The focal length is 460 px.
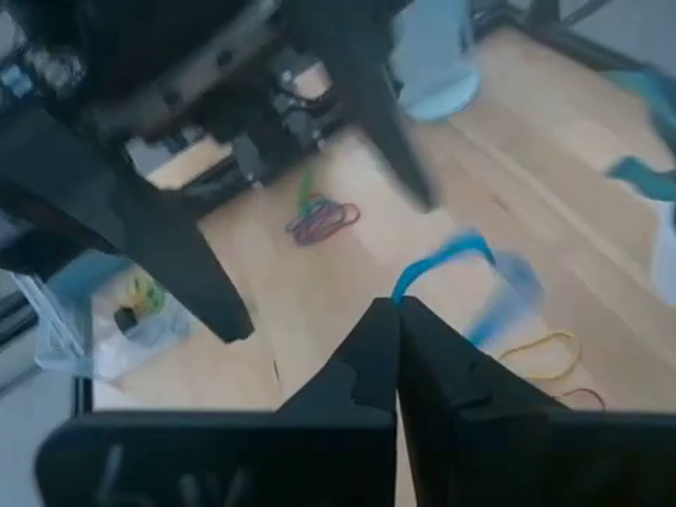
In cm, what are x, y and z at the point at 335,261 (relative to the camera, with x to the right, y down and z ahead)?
(-0.2, 0.9, 52.1)

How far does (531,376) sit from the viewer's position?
0.368 meters

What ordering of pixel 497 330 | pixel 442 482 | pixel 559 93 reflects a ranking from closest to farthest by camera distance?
pixel 442 482 → pixel 497 330 → pixel 559 93

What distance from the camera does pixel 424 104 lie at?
592mm

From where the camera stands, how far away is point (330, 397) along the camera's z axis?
0.203ft

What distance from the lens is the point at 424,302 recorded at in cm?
44.6

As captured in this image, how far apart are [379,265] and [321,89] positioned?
35.3cm

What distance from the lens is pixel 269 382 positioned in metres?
0.466

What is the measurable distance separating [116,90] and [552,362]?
0.361 m

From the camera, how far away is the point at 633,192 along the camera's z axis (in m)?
0.420

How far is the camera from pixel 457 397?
6.3cm

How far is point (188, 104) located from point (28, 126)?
49mm

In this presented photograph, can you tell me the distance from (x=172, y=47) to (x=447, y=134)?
47.3 cm

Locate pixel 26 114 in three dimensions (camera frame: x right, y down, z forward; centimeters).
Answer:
(-7.9, -3.5, 11.6)

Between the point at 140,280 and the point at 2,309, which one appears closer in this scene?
the point at 140,280

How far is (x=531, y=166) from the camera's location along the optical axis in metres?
0.484

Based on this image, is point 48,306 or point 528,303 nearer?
point 528,303

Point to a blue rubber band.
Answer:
[465,275]
